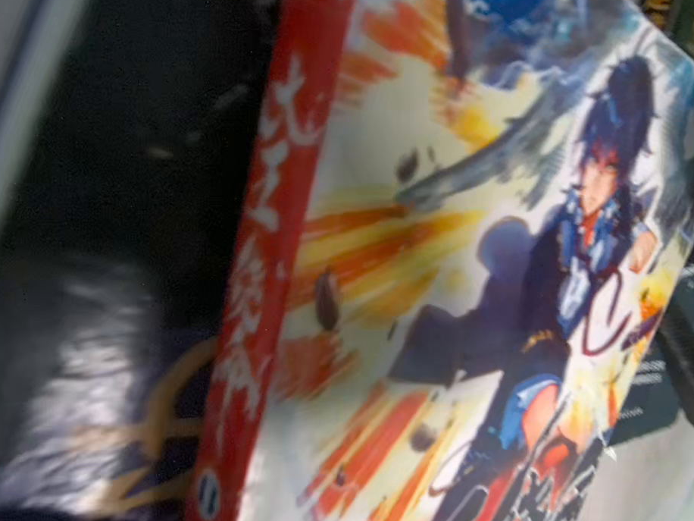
[request] Which is nearest the camera out of the spot at [591, 356] and the spot at [475, 174]?
[reply] the spot at [475, 174]
[request] Which is nearest the camera out of the spot at [454, 434] and the spot at [360, 148]?
[reply] the spot at [360, 148]
[request] For this image, determine the depth of the spot at [386, 461].
[reply] 3.4 inches
[request] Can you tell how far the spot at [57, 437] is from the camera?
[reply] 3.6 inches
[request] Find the distance between the spot at [594, 148] and the camera.
[reply] 4.1 inches
[request] Between the spot at [57, 437] and the spot at [386, 461], how far is it?
[reply] 2.3 inches
